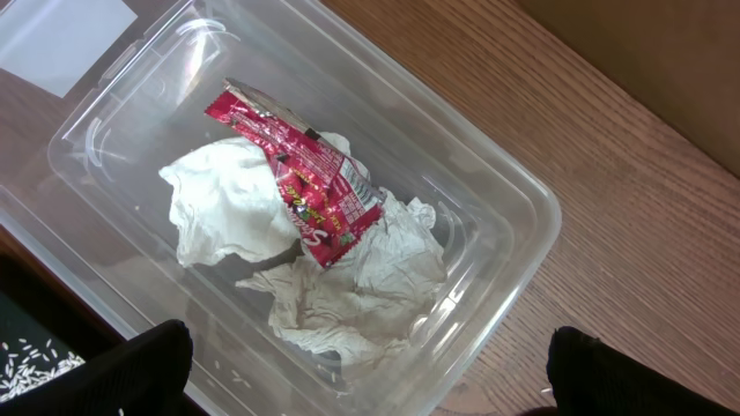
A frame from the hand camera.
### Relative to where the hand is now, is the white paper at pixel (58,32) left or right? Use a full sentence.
To reach the white paper at pixel (58,32), the hand has to go left.

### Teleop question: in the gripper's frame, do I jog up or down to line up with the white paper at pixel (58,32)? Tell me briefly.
Move up.

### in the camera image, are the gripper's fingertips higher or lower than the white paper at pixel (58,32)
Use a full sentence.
The gripper's fingertips are lower in the camera image.

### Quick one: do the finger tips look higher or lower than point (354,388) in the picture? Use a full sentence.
The finger tips are higher in the picture.

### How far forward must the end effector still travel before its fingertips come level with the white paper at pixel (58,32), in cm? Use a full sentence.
Along where the gripper points, the separation between its tips and the white paper at pixel (58,32) is 19.5 centimeters.

